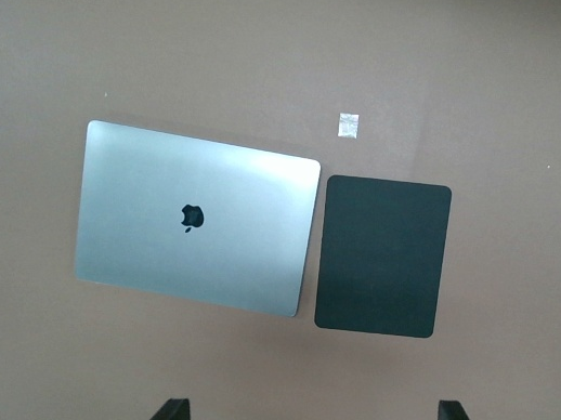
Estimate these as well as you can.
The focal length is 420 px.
Input: What's the approach distance from the fingertips to the small pale scrap at pixel 347,126?
a: 727 millimeters
b: 1350 millimeters
c: 2508 millimeters
d: 391 millimeters
Output: d
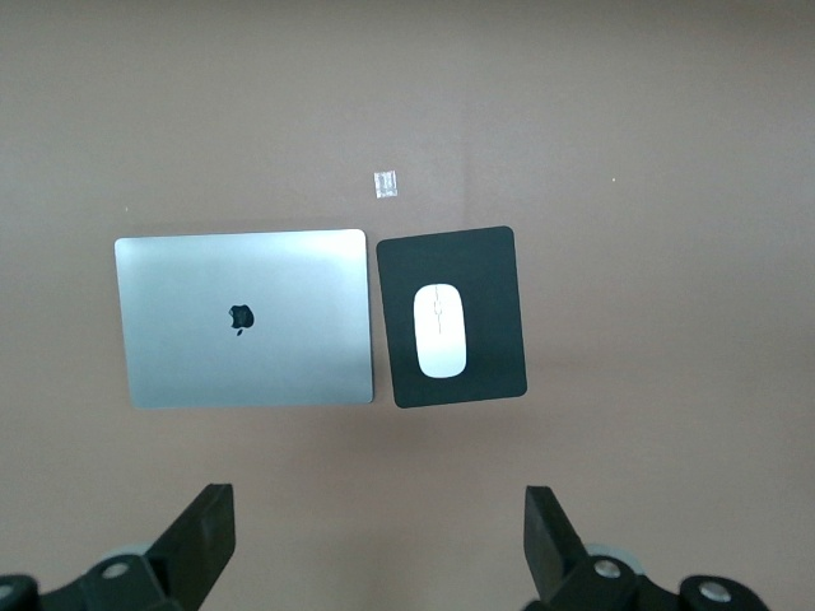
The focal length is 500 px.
Input: What's the approach distance from the fingertips to the mouse?
a: 655 millimeters
b: 433 millimeters
Output: b
